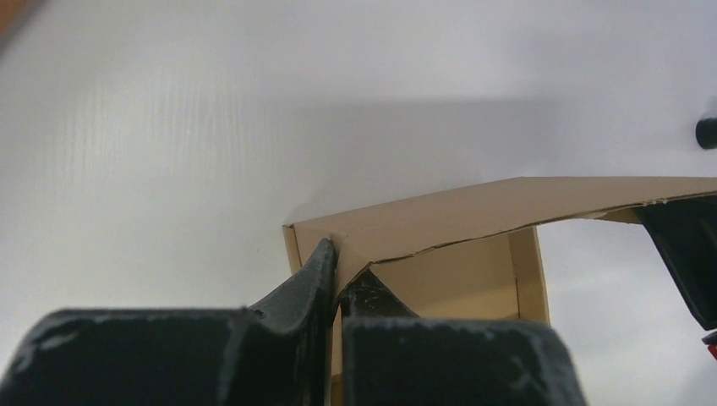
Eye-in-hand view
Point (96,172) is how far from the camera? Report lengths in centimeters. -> 22.9
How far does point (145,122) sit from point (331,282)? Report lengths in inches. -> 8.1
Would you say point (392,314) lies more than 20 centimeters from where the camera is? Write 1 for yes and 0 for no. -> 0
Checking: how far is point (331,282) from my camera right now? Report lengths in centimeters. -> 10.2
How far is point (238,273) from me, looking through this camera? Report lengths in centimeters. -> 25.7
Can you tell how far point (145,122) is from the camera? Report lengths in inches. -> 9.4
